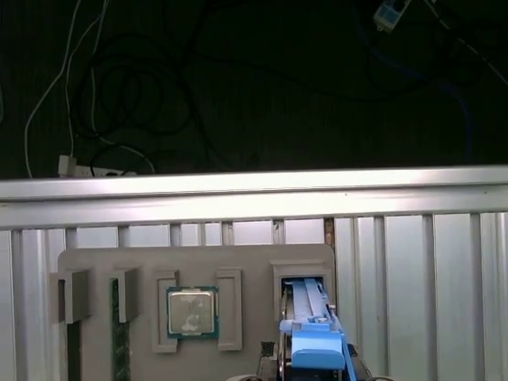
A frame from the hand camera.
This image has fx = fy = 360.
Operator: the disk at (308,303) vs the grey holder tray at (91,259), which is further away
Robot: the grey holder tray
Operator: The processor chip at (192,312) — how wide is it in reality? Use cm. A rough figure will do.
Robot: 4 cm
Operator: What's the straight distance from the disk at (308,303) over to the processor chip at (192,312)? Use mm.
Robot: 110 mm
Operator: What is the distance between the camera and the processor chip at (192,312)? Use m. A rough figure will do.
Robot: 0.26 m
